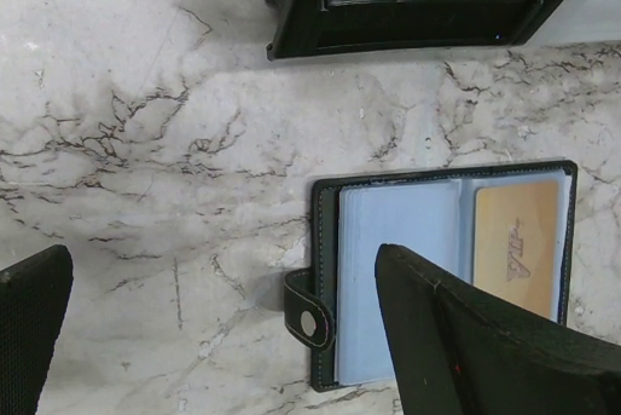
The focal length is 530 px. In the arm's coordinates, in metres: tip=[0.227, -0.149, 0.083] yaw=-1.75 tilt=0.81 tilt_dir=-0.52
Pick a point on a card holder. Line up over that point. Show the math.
Card holder: pixel (313, 301)
Going straight down, the gripper lands at: (171, 213)
Error right in the image ~ 0.049 m
Error up in the image ~ -0.033 m
Image right, in the arm's axes = (cos(yaw), sin(yaw)) = (cos(-1.75), sin(-1.75)) = (-0.178, -0.984)
Image up, in the arm's axes = (-sin(yaw), cos(yaw)) = (0.984, -0.178)
Move = error right * image right + error up * image up = 0.049 * (-0.178, -0.984) + (-0.033) * (0.984, -0.178) = (-0.041, -0.042) m
Target = tip + move = (0.227, -0.149) + (-0.041, -0.042) = (0.186, -0.191) m
Length of the move = sqrt((-0.041)**2 + (-0.042)**2) = 0.059 m
Lined up before the move (within 0.02 m)? 0.059 >= 0.02, so no
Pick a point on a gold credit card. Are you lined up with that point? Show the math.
Gold credit card: pixel (516, 208)
Going straight down, the gripper lands at: (171, 213)
Error right in the image ~ 0.174 m
Error up in the image ~ -0.006 m
Image right, in the arm's axes = (cos(yaw), sin(yaw)) = (cos(-1.75), sin(-1.75)) = (-0.178, -0.984)
Image up, in the arm's axes = (-sin(yaw), cos(yaw)) = (0.984, -0.178)
Move = error right * image right + error up * image up = 0.174 * (-0.178, -0.984) + (-0.006) * (0.984, -0.178) = (-0.037, -0.170) m
Target = tip + move = (0.227, -0.149) + (-0.037, -0.170) = (0.190, -0.319) m
Length of the move = sqrt((-0.037)**2 + (-0.170)**2) = 0.174 m
Lined up (within 0.02 m)? 0.174 >= 0.02, so no
